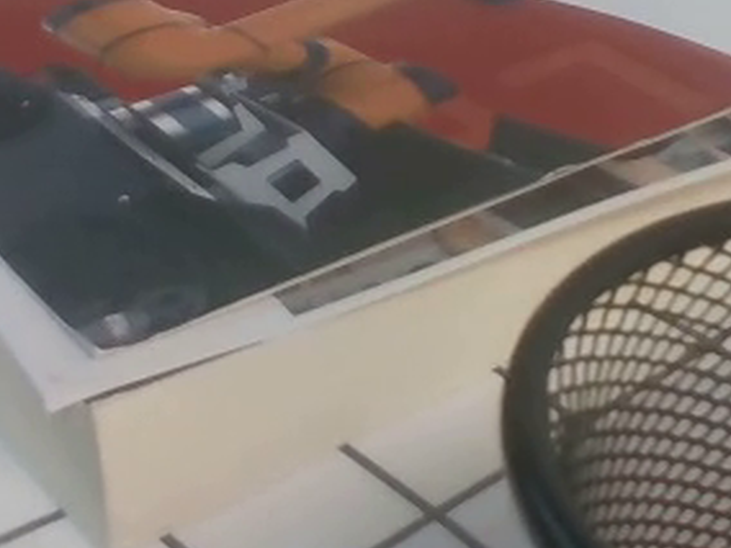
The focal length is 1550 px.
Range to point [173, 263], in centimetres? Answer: approximately 29.7 centimetres
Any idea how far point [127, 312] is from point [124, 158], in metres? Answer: approximately 0.057 metres
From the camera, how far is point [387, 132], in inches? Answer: approximately 13.3 inches
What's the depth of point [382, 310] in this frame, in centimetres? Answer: approximately 29.6 centimetres
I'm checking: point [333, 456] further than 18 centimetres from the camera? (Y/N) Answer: Y
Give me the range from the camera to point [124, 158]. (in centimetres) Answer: approximately 33.0 centimetres
